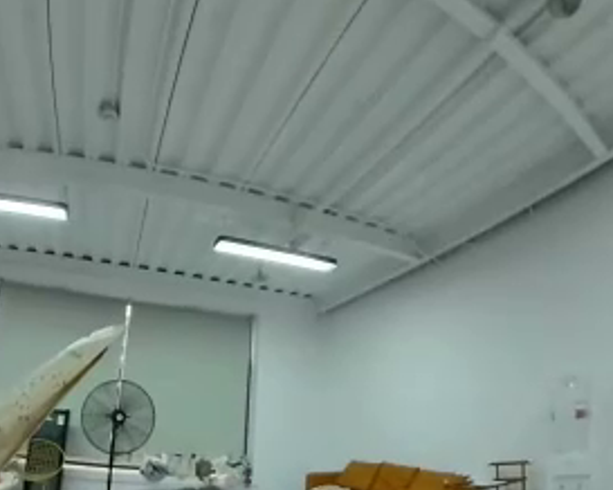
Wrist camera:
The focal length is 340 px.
How far is the surface at <394, 464> from the tube at <19, 398>? Roughly is fine. Answer: 4.1 m
Would you say the surface at <14, 180> lies more than 1 m from where the camera is? Answer: yes
